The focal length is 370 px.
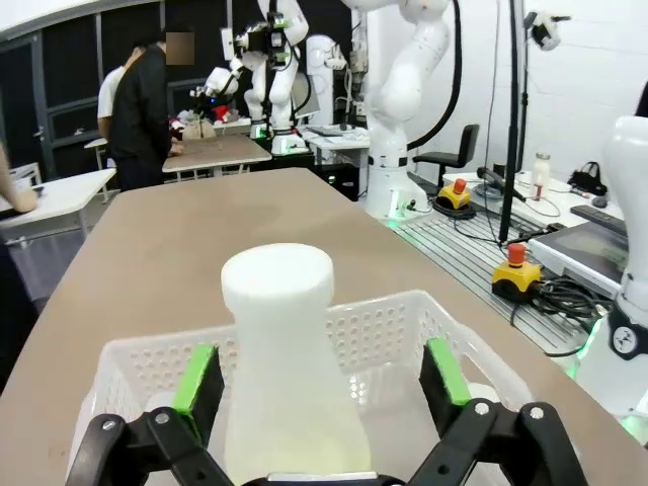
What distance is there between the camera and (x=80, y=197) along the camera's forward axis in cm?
102.3

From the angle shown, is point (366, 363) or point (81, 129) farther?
point (81, 129)

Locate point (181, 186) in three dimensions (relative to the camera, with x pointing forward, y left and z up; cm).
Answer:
(100.1, 40.8, 18.2)

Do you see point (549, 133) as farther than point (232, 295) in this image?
Yes

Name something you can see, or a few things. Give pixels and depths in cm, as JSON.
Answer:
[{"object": "flask", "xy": [278, 335], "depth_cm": 14.8}]

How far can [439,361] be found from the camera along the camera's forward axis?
0.406 feet

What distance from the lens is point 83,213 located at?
3.803ft

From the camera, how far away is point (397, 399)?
1.000 ft

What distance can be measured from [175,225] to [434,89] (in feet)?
11.965

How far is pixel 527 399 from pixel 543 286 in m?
0.563

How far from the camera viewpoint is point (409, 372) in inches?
13.15

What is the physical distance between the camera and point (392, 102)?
2.911 ft

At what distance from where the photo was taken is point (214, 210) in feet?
2.620

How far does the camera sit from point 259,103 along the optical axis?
2696mm

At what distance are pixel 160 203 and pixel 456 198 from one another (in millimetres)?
875

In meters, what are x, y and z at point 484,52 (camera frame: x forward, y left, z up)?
(2.747, -1.460, 1.779)

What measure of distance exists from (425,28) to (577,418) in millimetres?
972

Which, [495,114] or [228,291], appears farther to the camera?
[495,114]
